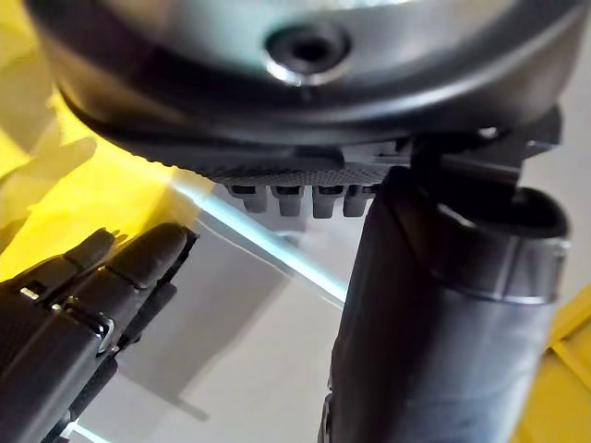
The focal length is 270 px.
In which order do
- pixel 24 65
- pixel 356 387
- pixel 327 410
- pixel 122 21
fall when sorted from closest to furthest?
pixel 122 21, pixel 356 387, pixel 327 410, pixel 24 65

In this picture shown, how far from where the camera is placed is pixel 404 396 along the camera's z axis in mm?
53

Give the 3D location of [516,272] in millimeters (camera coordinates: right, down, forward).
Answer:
(33, 6, 43)

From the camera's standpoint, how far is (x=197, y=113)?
0.050 meters

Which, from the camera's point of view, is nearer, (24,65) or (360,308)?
(360,308)

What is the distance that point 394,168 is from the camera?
60mm

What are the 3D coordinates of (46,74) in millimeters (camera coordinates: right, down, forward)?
(-113, -70, 117)

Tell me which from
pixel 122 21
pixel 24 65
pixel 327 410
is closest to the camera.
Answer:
pixel 122 21

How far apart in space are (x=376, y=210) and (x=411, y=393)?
37 mm

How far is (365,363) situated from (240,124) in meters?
0.055

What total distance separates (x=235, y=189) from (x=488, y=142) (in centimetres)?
8.1

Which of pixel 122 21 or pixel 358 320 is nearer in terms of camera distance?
pixel 122 21

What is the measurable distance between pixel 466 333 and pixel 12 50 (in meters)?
0.183

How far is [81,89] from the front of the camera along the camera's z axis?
48 mm

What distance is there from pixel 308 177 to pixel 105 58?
52mm

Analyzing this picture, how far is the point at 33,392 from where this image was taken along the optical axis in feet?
0.355

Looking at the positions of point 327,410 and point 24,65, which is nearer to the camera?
point 327,410

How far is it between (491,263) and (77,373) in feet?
0.554

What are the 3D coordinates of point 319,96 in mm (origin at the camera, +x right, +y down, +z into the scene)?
(2, -24, 47)

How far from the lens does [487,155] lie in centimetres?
5.1

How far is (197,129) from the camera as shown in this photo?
2.08 inches

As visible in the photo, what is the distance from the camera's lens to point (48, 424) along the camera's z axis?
110mm

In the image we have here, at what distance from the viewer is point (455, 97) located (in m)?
0.045
